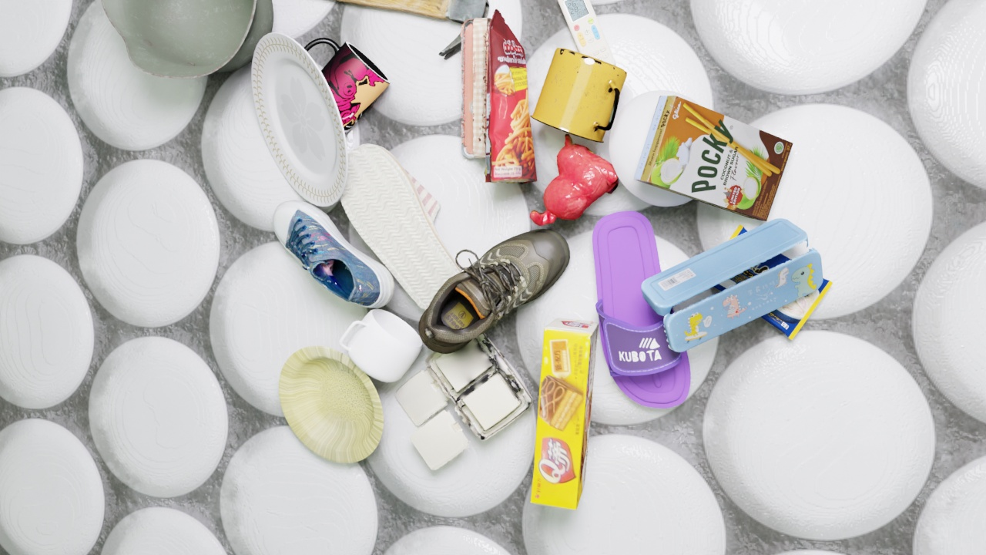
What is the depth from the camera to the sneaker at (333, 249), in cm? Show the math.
Opposite edges: (277, 208), (384, 305)
Real span across the view ≈ 20.8 cm
Span in the image = √((384 - 277)² + (305 - 208)²) = 144 px
Focal length ≈ 710 px
Distance = focal length × real span / span in the image = 710 × 20.8 / 144 = 102.6 cm
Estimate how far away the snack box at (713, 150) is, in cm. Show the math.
Opposite edges: (646, 136), (780, 181)
Real span across the view ≈ 17.0 cm
Span in the image = √((780 - 646)² + (181 - 136)²) = 141 px
Distance = focal length × real span / span in the image = 710 × 17.0 / 141 = 85.6 cm
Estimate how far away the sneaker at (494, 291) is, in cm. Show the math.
Opposite edges: (420, 336), (565, 238)
Real span across the view ≈ 22.7 cm
Span in the image = √((565 - 420)² + (336 - 238)²) = 175 px
Distance = focal length × real span / span in the image = 710 × 22.7 / 175 = 92.1 cm
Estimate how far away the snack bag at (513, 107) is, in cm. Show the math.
Opposite edges: (498, 10), (498, 182)
Real span across the view ≈ 22.4 cm
Span in the image = 182 - 10 = 172 px
Distance = focal length × real span / span in the image = 710 × 22.4 / 172 = 92.5 cm
